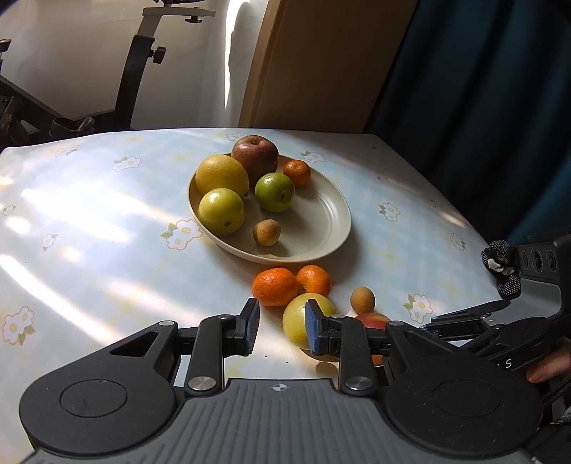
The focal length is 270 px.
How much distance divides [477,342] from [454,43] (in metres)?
0.660

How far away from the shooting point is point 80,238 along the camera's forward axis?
0.738ft

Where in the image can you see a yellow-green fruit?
(298, 319)

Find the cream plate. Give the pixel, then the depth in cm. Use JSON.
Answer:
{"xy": [321, 228], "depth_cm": 32.8}

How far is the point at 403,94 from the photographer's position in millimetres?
565

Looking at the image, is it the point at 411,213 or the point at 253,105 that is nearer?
the point at 411,213

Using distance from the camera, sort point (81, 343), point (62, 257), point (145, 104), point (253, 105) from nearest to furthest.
point (81, 343) → point (62, 257) → point (253, 105) → point (145, 104)

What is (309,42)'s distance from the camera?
0.414 m

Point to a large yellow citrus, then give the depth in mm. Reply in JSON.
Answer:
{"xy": [221, 175], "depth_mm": 274}

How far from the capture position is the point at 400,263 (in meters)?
0.333

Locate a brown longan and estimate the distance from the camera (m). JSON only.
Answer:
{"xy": [266, 232], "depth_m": 0.266}

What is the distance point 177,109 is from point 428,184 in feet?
3.300

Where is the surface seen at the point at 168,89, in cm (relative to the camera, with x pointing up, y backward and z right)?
(63.0, -89.1, -47.3)

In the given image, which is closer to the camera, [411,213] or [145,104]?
[411,213]

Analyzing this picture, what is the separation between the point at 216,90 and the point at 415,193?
666 mm

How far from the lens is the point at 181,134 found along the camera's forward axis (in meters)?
0.414

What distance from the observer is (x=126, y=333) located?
0.604 feet

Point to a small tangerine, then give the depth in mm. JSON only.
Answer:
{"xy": [297, 172], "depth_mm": 352}

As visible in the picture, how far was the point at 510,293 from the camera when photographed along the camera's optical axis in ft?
1.054

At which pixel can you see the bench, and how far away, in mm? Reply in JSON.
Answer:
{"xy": [89, 221], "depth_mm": 242}

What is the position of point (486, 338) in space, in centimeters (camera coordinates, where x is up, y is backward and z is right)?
(-6.7, -13.8, 14.2)

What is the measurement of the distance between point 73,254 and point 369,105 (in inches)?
26.88

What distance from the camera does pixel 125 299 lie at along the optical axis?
0.203 m
